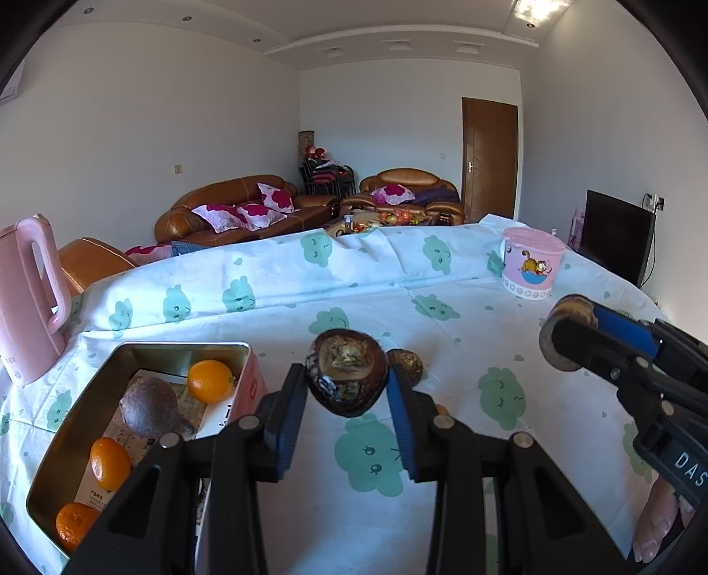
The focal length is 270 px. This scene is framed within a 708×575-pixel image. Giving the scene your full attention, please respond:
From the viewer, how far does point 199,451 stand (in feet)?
0.21

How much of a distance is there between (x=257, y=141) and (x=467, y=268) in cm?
359.7

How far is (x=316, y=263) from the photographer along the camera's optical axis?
357 mm

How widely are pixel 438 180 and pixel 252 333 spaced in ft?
12.19

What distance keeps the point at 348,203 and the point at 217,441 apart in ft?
11.25

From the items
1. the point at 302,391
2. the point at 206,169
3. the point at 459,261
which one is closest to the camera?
the point at 302,391

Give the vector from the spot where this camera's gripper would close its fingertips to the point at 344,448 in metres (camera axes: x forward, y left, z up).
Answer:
(0.033, 0.001, -0.063)

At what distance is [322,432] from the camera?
0.18 metres

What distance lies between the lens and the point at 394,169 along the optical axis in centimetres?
371.5

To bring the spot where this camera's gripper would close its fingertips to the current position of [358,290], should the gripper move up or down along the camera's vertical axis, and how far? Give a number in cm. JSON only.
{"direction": "up", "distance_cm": 5.1}

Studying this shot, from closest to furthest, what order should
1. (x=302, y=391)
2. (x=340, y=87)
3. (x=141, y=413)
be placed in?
(x=302, y=391), (x=141, y=413), (x=340, y=87)

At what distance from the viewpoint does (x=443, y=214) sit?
2.90 metres

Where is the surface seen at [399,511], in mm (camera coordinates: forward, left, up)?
(120, -31, -122)

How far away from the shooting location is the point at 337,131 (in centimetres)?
370.1

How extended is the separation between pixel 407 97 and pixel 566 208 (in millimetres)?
2746

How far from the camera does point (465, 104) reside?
293.0 cm

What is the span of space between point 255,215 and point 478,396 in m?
2.47

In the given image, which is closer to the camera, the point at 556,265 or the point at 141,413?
the point at 141,413

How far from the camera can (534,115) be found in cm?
233.2

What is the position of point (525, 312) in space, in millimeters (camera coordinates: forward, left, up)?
(298, -234, -13)

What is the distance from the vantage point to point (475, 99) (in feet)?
9.31

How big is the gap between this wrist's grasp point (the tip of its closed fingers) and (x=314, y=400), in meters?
0.09

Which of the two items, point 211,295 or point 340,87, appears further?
point 340,87

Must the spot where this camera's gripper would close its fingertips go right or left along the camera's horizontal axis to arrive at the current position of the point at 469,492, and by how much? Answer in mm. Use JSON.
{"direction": "right", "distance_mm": 29}

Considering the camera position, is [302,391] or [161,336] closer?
[302,391]

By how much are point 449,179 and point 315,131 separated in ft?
7.49

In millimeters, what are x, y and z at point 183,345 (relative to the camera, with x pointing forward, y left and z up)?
(197, 137, -36)
